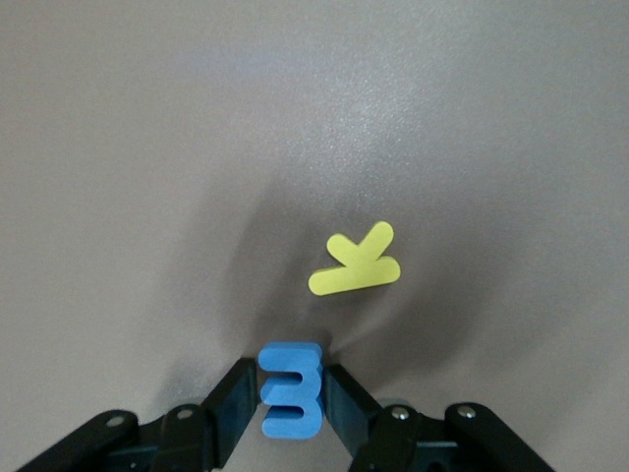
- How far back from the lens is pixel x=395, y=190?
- around 140 mm
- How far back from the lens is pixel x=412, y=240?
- around 141 mm
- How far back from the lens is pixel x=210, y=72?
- around 143 mm
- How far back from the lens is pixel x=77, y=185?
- around 153 mm
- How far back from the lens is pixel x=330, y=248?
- around 139 mm
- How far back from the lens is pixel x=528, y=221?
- around 136 mm
